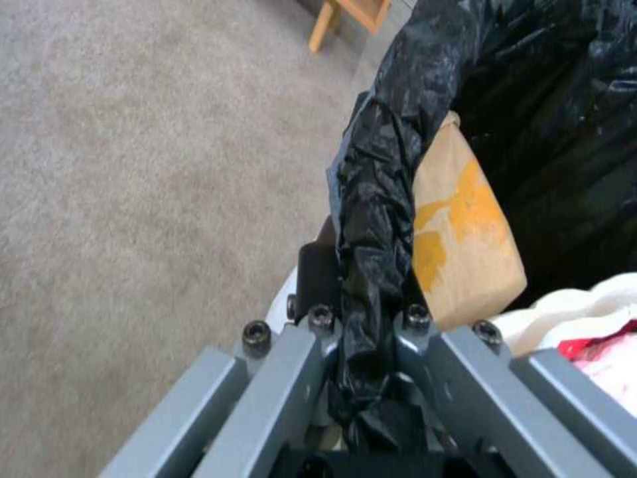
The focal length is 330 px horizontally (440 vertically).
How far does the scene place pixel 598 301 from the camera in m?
0.155

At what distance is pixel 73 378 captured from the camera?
1.308 ft

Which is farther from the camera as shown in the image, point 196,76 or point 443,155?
point 196,76

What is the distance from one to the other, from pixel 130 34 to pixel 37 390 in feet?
1.835

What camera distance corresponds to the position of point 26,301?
1.347 ft

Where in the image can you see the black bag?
(378, 199)

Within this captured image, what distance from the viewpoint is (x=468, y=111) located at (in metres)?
0.176

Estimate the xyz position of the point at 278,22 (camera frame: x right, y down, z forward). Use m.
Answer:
(-0.117, -0.490, 0.978)

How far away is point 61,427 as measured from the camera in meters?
0.375

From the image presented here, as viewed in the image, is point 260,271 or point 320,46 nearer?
point 260,271

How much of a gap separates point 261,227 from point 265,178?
0.321 feet

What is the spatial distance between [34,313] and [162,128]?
0.319 metres

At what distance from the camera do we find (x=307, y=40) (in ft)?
3.293

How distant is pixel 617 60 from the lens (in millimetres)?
147

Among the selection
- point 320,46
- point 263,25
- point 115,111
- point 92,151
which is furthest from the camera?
point 320,46

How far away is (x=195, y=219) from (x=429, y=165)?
50.2 centimetres

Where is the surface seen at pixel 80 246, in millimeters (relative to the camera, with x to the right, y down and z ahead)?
(-343, 10, 466)

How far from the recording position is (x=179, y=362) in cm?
46.0
